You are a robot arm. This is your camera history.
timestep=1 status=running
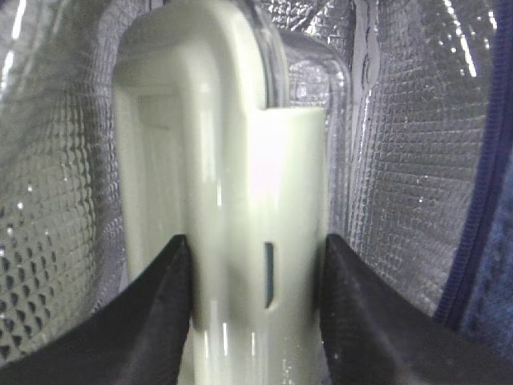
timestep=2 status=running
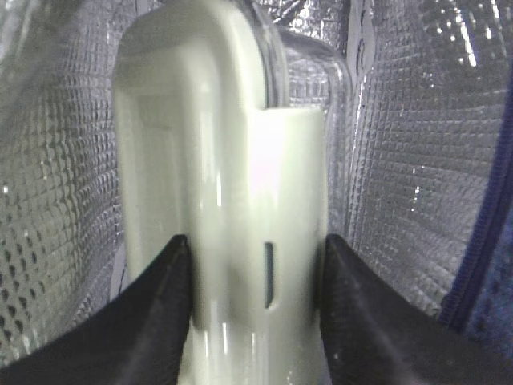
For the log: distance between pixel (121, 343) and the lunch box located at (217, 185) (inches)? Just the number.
1.7

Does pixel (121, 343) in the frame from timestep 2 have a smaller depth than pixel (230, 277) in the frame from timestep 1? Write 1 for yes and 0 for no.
1

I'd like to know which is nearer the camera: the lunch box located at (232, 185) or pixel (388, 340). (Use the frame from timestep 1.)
pixel (388, 340)

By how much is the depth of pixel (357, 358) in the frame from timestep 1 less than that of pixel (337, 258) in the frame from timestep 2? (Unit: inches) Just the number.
0.8

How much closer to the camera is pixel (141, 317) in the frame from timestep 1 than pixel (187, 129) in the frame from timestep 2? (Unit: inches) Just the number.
0.9

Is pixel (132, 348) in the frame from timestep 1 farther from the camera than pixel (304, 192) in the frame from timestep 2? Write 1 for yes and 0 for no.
0

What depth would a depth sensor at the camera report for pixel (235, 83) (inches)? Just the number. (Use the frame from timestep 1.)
3.6

